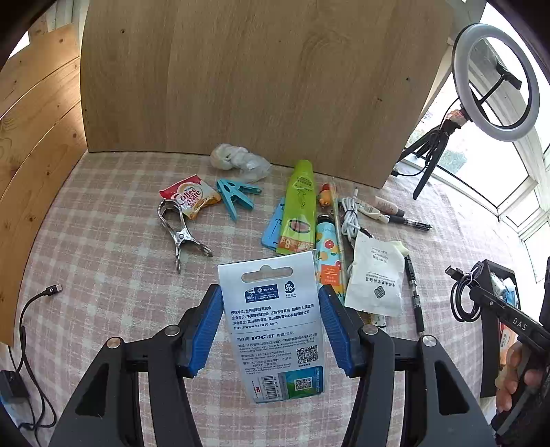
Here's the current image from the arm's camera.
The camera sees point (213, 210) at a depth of 24.9 cm.
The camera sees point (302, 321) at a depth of 10.3 cm.
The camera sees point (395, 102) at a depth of 22.7 cm.
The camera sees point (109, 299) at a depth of 16.5 cm.
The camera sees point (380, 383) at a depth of 4.4 cm.
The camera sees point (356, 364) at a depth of 5.7 cm.
